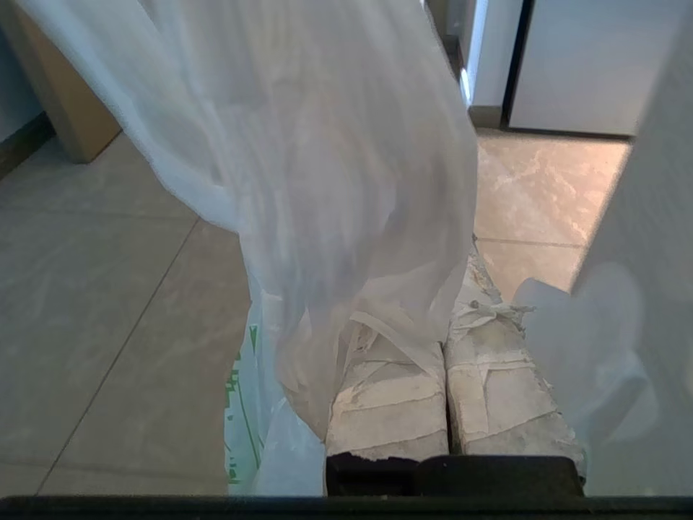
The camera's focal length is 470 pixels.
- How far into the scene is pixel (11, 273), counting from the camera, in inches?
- 42.2 in
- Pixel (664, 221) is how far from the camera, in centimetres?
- 24.0 cm
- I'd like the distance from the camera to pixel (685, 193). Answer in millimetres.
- 221 mm
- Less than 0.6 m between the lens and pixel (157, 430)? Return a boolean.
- false
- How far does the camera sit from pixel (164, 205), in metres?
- 1.234 m
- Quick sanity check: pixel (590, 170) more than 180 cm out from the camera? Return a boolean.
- false
